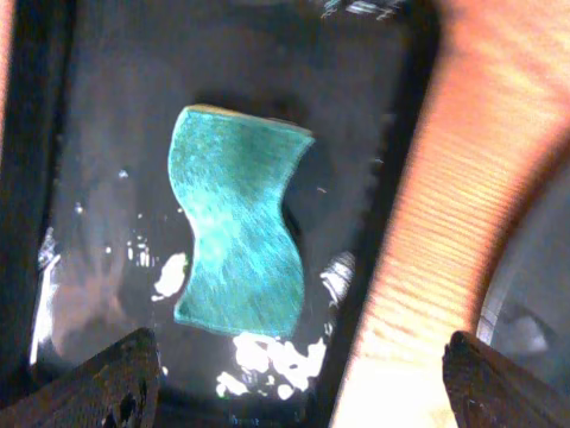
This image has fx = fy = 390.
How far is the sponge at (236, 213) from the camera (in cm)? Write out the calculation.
Physical span ≈ 11.5 cm
Edges: (228, 335), (243, 114)
Span in the image = √((243 − 228)² + (335 − 114)²) = 222 px
Distance from the camera = focal length × physical span / span in the image = 390 × 11.5 / 222 = 20.2 cm
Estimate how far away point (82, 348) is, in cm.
23.2
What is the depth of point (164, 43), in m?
0.201
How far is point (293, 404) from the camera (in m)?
0.250
